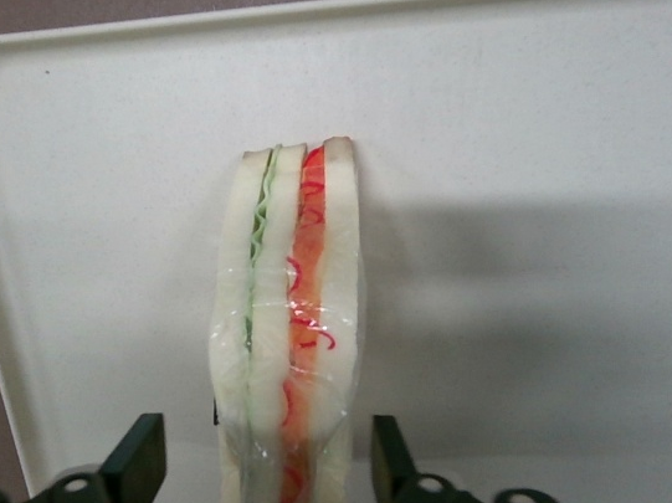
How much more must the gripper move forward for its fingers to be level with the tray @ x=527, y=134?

About 3.9 cm along the axis.

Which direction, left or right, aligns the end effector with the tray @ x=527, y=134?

Right.

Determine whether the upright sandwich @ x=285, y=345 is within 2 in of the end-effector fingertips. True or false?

true

